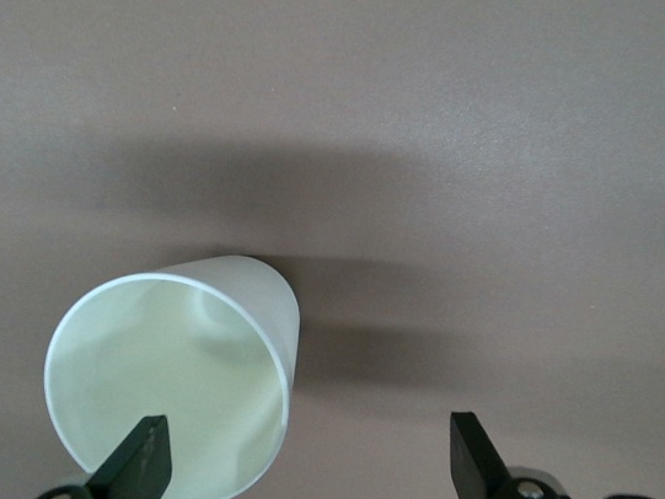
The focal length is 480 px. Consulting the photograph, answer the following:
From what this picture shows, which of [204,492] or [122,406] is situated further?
[122,406]

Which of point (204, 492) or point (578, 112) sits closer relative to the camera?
point (204, 492)

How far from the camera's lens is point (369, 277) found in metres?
0.214

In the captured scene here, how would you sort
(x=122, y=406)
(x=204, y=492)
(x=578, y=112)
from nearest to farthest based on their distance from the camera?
(x=204, y=492) < (x=122, y=406) < (x=578, y=112)

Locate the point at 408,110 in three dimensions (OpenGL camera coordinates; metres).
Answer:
(0.032, 0.059, -0.200)

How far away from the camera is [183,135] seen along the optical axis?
8.32 inches

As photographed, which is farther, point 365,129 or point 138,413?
point 365,129

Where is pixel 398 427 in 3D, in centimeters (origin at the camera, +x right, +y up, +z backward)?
(3.1, -8.4, -22.4)

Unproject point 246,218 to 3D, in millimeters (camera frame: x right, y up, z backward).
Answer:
(-39, 14, -215)

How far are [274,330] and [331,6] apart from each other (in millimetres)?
135

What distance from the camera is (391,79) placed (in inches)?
7.82

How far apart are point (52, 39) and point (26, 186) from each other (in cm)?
6.7

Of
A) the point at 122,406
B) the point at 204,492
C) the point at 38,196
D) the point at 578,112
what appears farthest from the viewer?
the point at 38,196

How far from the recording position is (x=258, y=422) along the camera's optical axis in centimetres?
17.3

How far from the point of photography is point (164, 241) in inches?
8.69

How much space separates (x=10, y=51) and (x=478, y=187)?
0.216 meters

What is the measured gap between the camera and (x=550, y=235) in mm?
203

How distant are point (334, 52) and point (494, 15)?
0.066 metres

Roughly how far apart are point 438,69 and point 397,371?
134 mm

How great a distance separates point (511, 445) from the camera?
0.220 m

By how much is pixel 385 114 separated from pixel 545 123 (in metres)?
0.066

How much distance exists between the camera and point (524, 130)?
0.645 feet

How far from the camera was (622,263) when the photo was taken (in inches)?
7.93
